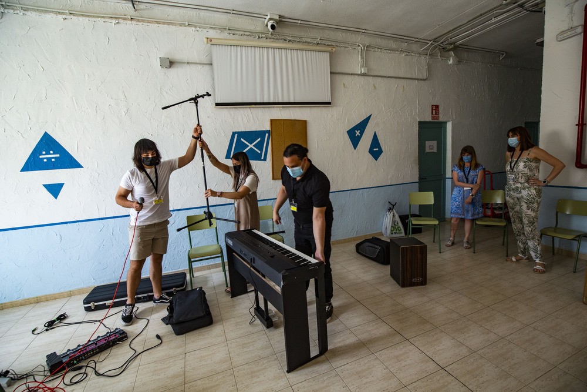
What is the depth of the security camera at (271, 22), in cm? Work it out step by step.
Edge pixels: (271, 13), (271, 32)
Real size ~ 24.0 cm
Apparent size = 32 - 13 = 19 px
Focal length ~ 290 px
Distance = focal length * real size / apparent size = 290 * 24.0 / 19 = 366.3 cm
